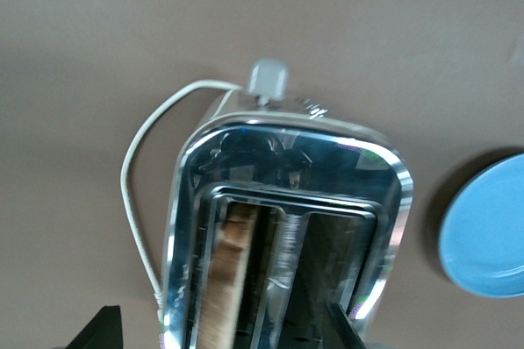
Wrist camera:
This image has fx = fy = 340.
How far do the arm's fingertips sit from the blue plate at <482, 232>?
40.7 cm
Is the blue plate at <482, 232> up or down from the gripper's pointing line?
down
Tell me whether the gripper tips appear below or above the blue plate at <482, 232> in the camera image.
below
